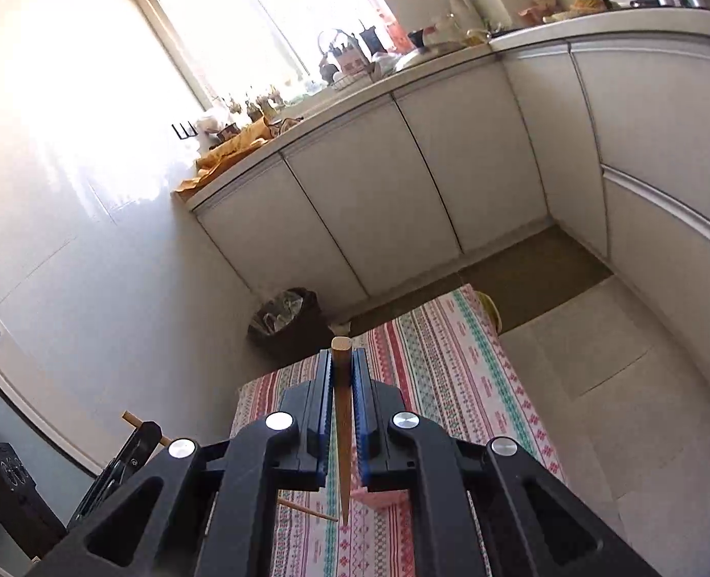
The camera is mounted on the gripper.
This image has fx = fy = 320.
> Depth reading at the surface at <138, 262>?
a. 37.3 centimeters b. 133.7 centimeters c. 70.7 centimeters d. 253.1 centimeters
c. 70.7 centimeters
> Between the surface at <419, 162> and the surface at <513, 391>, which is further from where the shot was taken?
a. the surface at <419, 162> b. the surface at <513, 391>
a. the surface at <419, 162>
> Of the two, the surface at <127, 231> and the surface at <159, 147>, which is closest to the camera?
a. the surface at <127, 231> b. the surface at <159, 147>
a. the surface at <127, 231>
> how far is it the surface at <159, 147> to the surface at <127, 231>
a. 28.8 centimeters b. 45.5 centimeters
b. 45.5 centimeters
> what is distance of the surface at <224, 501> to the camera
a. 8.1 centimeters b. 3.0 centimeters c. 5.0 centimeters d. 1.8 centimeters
c. 5.0 centimeters
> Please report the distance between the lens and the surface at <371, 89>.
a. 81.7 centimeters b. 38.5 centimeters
a. 81.7 centimeters
